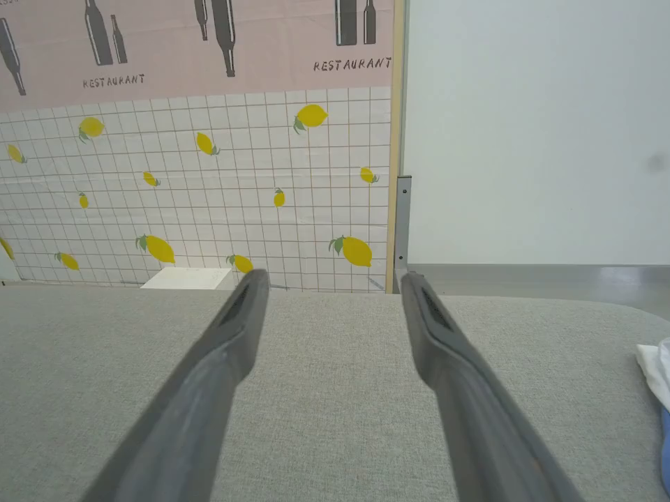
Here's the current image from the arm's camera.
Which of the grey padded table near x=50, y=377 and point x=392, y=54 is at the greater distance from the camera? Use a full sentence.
Comparing how far the grey padded table near x=50, y=377 and point x=392, y=54 are from the camera, the farther is point x=392, y=54.
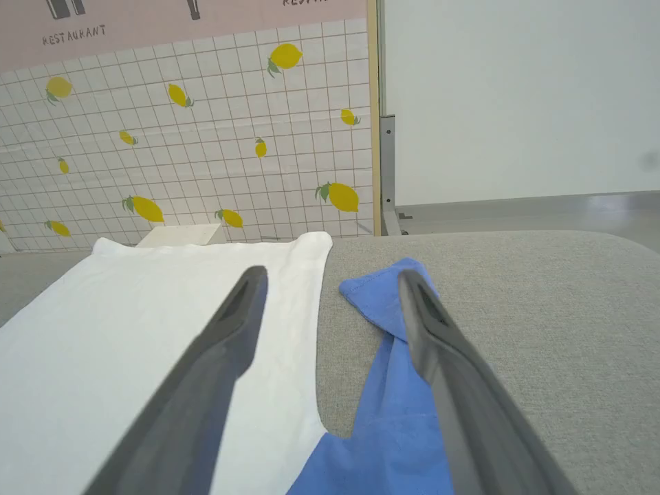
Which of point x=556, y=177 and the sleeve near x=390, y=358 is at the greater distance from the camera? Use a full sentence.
Comparing how far point x=556, y=177 and the sleeve near x=390, y=358 are from the camera, the farther is point x=556, y=177.
